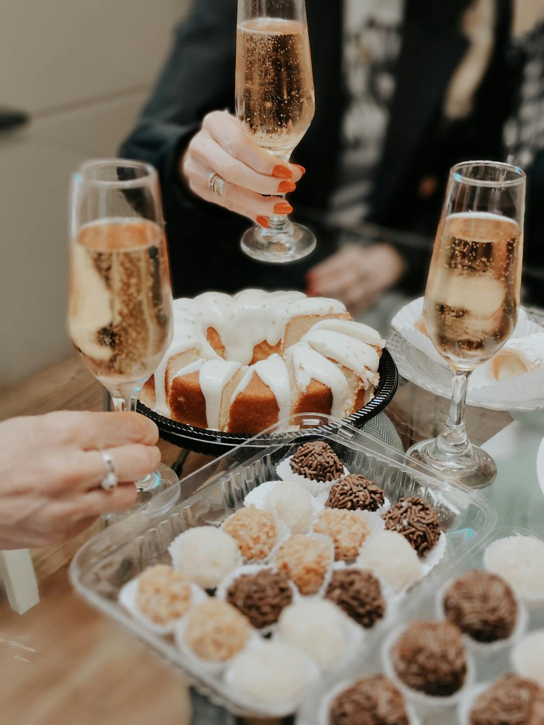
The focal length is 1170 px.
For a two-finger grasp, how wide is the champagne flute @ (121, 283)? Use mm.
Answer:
49 mm
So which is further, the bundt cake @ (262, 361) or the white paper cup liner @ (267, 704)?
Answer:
The bundt cake
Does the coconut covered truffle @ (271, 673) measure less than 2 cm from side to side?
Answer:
No
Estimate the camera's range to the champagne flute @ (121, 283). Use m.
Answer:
0.593 m
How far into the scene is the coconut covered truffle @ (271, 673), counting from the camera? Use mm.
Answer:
530 mm
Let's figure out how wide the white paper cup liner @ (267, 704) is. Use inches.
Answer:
1.5 in
